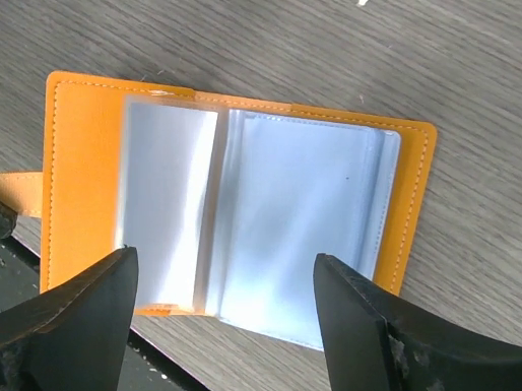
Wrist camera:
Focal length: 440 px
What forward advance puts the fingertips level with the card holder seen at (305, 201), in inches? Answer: Something like 1.1 in.
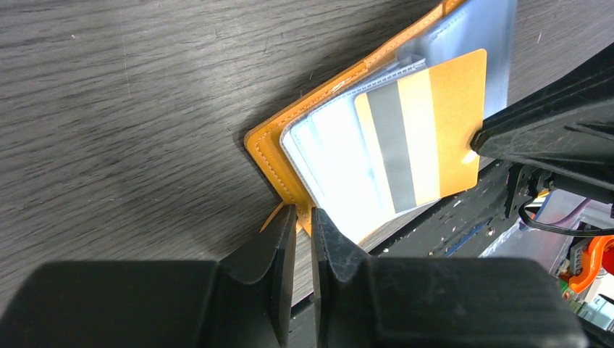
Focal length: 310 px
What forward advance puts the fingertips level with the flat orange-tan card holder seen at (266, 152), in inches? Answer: Something like 0.3 in.
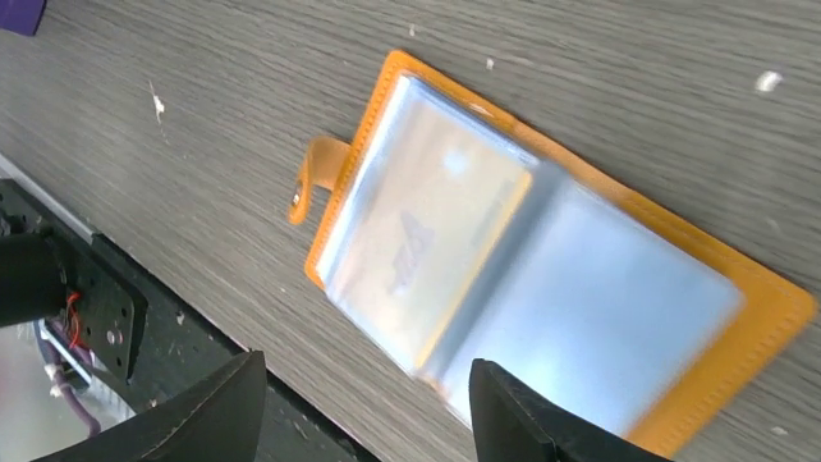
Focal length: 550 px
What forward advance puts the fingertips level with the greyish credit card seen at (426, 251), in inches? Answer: Something like 2.5 in.
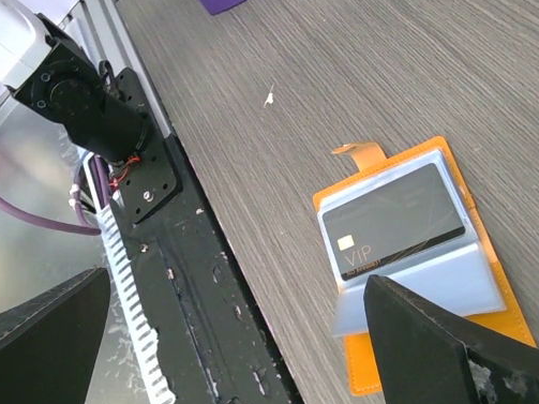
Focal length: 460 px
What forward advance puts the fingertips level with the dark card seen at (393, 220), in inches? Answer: Something like 4.8 in.
